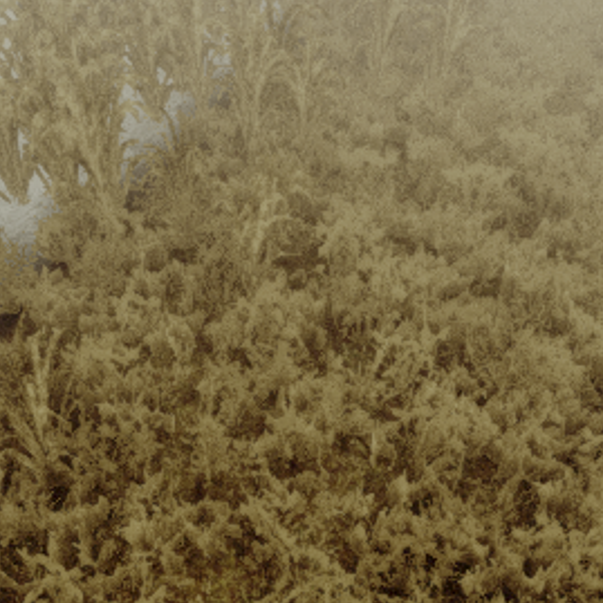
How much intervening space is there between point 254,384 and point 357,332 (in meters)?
0.95

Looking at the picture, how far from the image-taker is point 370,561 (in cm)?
464

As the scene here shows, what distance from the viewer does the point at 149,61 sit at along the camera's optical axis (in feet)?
25.4

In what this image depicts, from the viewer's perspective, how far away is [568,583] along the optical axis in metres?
4.66

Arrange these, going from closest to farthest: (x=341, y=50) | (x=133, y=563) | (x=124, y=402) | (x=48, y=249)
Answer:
(x=133, y=563)
(x=124, y=402)
(x=48, y=249)
(x=341, y=50)

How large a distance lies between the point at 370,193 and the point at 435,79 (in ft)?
5.57

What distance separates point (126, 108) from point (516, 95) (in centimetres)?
442

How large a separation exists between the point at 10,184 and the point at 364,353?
4.03 meters

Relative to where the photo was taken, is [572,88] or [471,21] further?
[471,21]

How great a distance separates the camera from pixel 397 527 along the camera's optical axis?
15.6ft

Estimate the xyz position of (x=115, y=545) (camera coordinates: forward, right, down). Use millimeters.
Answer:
(4735, -1228, 1554)

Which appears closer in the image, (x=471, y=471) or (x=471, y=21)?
(x=471, y=471)

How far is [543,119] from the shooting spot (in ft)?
24.2

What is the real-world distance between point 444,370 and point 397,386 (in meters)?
0.43

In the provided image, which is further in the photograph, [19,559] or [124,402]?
[124,402]

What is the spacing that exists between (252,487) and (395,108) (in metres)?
4.85

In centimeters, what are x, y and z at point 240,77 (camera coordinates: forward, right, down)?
(729, -66, -237)

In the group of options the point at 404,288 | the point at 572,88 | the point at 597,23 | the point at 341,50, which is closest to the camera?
the point at 404,288

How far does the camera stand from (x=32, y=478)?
4.83 metres

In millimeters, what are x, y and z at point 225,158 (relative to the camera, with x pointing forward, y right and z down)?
(7450, -834, -1550)

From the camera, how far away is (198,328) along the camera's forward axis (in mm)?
5989

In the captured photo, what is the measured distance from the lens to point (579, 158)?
7322 mm

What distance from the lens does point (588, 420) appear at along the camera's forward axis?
5359mm
